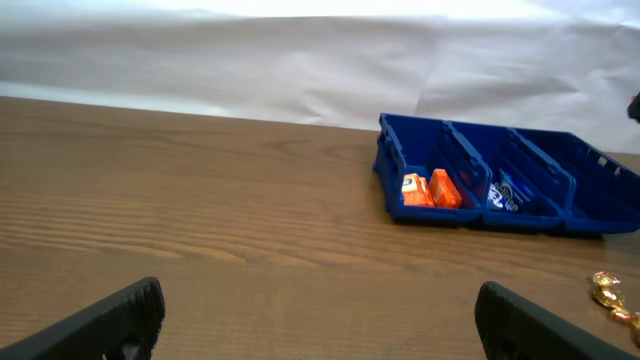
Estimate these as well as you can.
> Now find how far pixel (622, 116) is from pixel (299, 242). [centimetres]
68.6 cm or so.
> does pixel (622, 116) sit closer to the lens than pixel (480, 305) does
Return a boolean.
False
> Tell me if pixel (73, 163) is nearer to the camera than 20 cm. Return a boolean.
False
